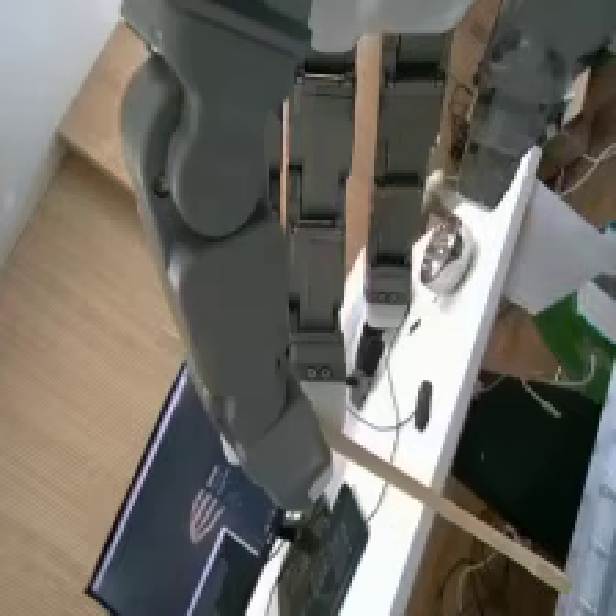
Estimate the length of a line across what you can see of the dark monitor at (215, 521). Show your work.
Actual size ≈ 32.3 cm
Opposite edges: (130, 485), (269, 544)
Apparent size = sqrt((269 - 130)^2 + (544 - 485)^2) = 151 px
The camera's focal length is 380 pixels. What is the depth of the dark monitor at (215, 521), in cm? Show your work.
Depth = focal length * actual size / apparent size = 380 * 32.3 / 151 = 81.3 cm
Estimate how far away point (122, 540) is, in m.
0.817
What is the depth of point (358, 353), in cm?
94.3
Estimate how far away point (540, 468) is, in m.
0.673
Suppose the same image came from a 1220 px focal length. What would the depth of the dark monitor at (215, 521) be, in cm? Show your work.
Depth = focal length * actual size / apparent size = 1220 * 32.3 / 151 = 261.0 cm
